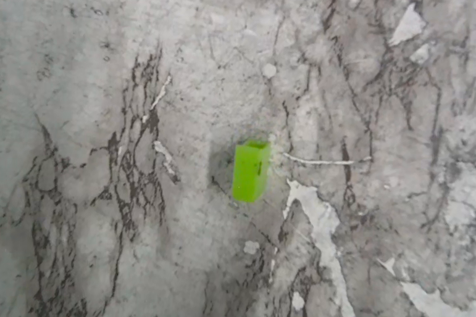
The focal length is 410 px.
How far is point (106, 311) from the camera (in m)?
0.159
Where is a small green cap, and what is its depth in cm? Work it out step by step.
Location: (254, 153)
Opposite edges: (247, 201), (254, 140)
Apparent size = √((254 − 247)² + (201 − 140)²) = 61 px
Physical size ≈ 1.8 cm
Depth = focal length × physical size / apparent size = 410 × 1.8 / 61 = 12.1 cm
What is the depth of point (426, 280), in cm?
13.5
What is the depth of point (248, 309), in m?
0.148
